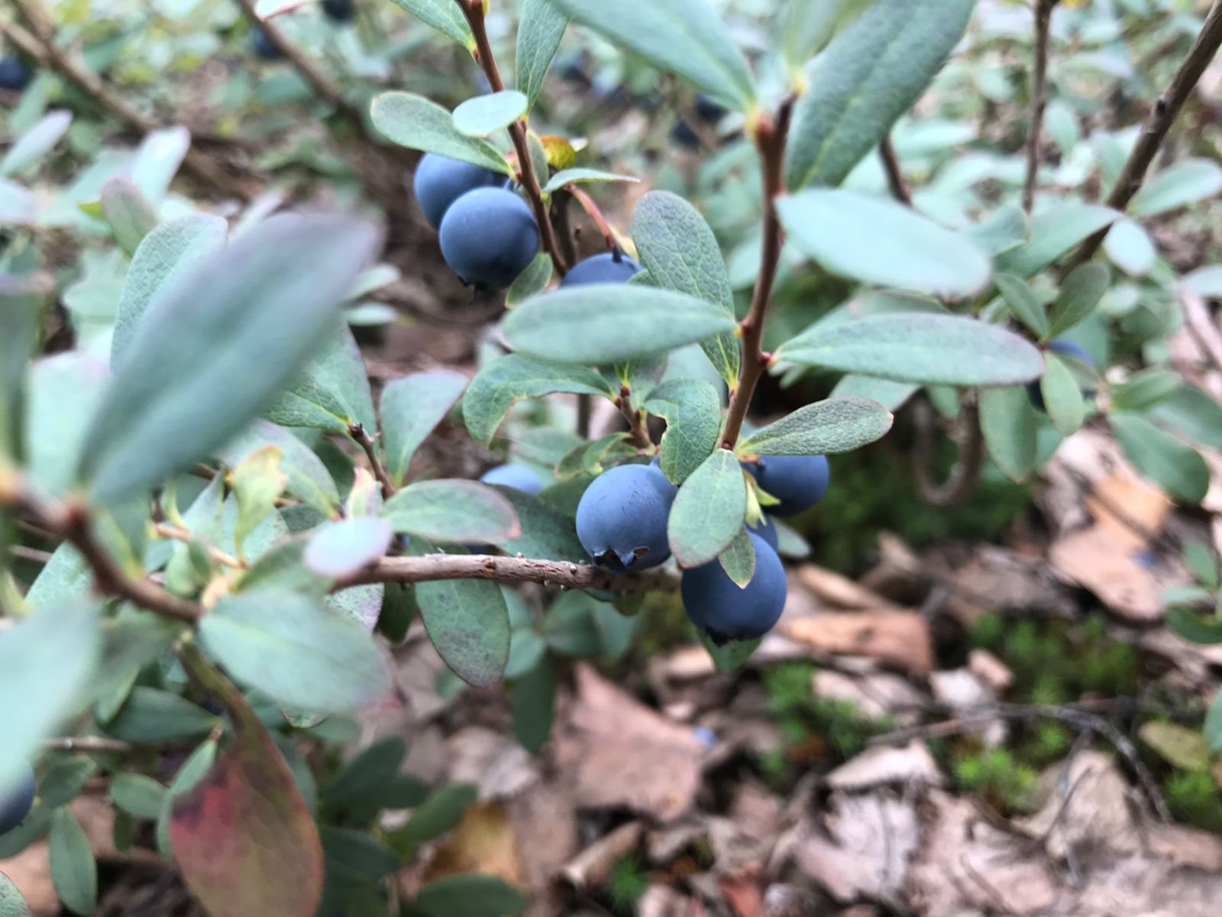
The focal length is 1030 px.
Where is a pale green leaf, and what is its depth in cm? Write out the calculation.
Location: (919, 351)
Edge pixels: (785, 344), (1042, 356)
Apparent span = sqrt((1042 - 785)^2 + (356 - 344)^2) = 257 px
True span ≈ 2.2 cm
Distance from the camera = focal length * true span / apparent span = 1030 * 2.2 / 257 = 8.8 cm
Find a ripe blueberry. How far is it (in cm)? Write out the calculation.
Location: (733, 601)
Edge pixels: (688, 614), (785, 581)
Apparent span = sqrt((785 - 688)^2 + (614 - 581)^2) = 102 px
True span ≈ 1.1 cm
Distance from the camera = focal length * true span / apparent span = 1030 * 1.1 / 102 = 11.1 cm
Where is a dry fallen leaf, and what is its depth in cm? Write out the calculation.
Location: (626, 752)
Edge pixels: (570, 711), (690, 802)
Apparent span = sqrt((690 - 570)^2 + (802 - 711)^2) = 151 px
True span ≈ 3.4 cm
Distance from the camera = focal length * true span / apparent span = 1030 * 3.4 / 151 = 23.2 cm
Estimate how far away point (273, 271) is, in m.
0.068
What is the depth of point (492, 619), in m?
0.118
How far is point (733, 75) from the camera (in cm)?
8.2
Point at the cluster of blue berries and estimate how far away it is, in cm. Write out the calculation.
Location: (704, 587)
Edge pixels: (577, 519), (780, 558)
Apparent span = sqrt((780 - 577)^2 + (558 - 519)^2) = 207 px
True span ≈ 2.3 cm
Distance from the camera = focal length * true span / apparent span = 1030 * 2.3 / 207 = 11.4 cm
